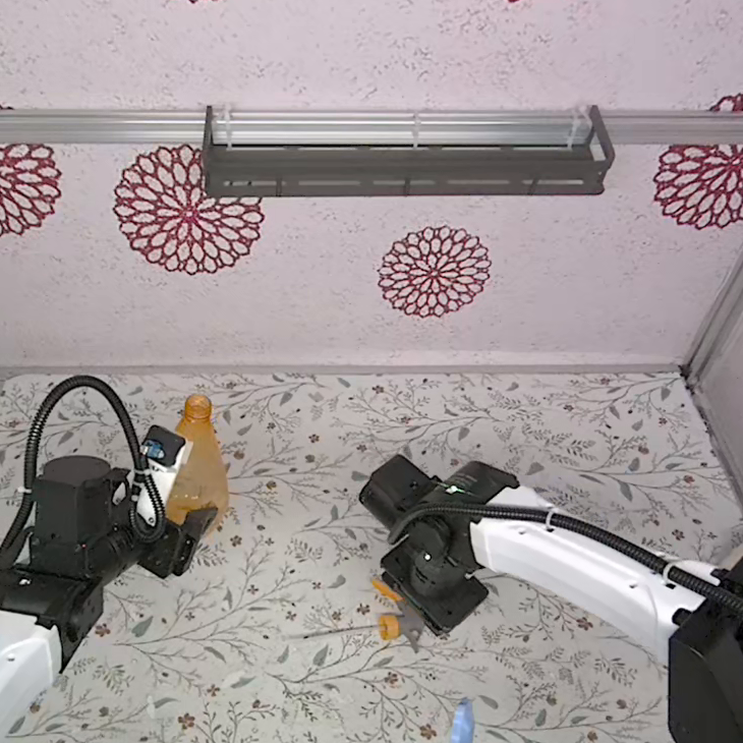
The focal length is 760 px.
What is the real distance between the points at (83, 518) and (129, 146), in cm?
57.2
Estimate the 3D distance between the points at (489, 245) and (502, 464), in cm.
32.2
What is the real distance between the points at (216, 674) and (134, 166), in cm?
66.3
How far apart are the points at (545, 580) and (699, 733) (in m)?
0.14
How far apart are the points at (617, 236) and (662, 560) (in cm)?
71.5
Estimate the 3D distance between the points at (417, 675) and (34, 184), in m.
0.81
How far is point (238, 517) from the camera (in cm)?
106.5
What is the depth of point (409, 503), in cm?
70.3
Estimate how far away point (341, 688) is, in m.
0.90
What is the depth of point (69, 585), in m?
0.61
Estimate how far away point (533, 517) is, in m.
0.58
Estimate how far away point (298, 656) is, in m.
0.93
